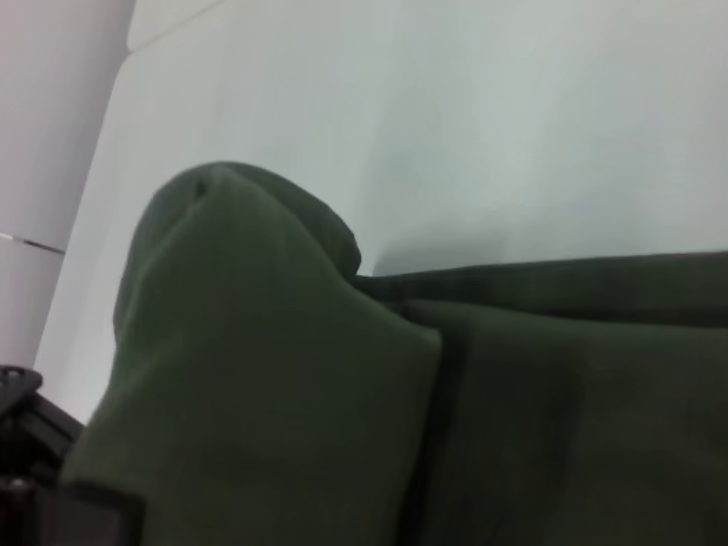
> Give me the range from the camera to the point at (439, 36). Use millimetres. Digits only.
447
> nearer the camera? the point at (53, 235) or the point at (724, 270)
point at (724, 270)
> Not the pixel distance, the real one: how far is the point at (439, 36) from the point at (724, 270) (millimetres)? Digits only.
225
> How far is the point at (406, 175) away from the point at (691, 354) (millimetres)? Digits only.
202
